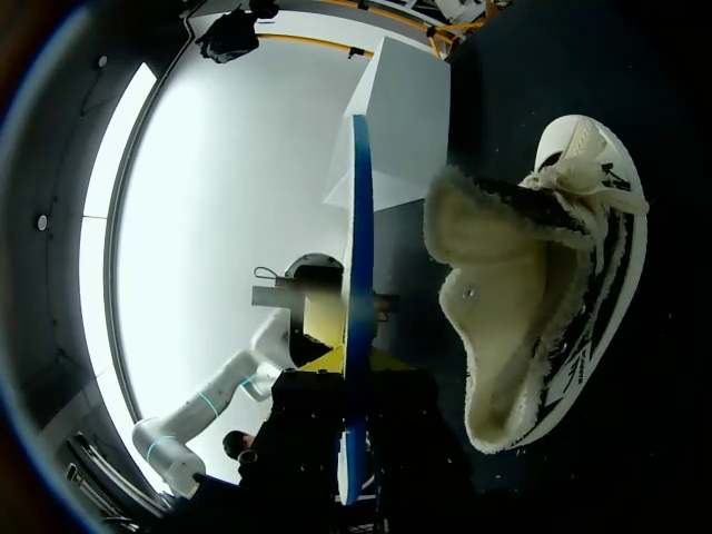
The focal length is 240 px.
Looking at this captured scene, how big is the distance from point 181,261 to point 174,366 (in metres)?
0.82

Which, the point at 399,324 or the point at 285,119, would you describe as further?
the point at 285,119

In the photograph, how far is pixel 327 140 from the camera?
4.611ft

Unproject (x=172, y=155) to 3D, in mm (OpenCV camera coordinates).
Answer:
(-1358, -801, 1184)

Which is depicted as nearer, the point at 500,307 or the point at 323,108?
the point at 500,307

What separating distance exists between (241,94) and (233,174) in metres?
0.65

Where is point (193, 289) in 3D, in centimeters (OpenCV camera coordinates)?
(-114.0, 17.7, 133.1)

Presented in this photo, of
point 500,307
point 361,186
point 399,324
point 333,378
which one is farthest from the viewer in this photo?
point 399,324

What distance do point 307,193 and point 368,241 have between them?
1455 millimetres

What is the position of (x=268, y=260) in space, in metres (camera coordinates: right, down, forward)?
(-0.578, -0.022, 1.449)

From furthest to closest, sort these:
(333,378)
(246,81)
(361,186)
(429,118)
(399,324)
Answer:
(246,81), (399,324), (429,118), (361,186), (333,378)

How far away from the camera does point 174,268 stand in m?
1.28

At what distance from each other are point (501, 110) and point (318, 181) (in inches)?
53.34

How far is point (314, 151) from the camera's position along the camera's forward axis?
1.40 m

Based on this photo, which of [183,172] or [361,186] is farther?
[183,172]

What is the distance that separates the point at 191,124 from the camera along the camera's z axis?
1176mm

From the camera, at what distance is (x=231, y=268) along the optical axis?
4.573ft

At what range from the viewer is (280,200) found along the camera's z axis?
1413mm

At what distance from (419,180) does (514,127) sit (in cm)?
16.2

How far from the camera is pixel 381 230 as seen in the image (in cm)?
56.4

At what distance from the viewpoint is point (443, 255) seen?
4.66 inches

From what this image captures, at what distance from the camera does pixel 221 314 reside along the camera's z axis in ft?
4.56

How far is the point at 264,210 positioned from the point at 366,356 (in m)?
1.50
